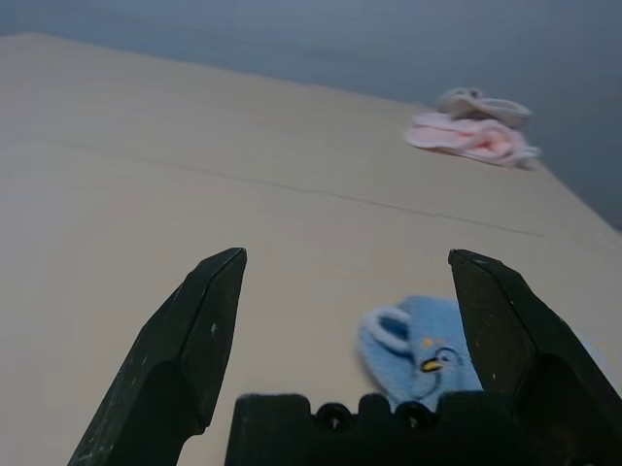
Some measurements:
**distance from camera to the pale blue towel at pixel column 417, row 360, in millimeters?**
202 millimeters

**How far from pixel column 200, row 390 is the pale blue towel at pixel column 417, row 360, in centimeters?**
14.8 centimeters

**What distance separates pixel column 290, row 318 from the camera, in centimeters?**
26.0 centimeters

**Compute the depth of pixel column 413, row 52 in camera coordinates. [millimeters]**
871 millimeters

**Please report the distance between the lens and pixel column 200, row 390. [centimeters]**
8.4 centimeters

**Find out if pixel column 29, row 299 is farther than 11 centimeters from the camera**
yes

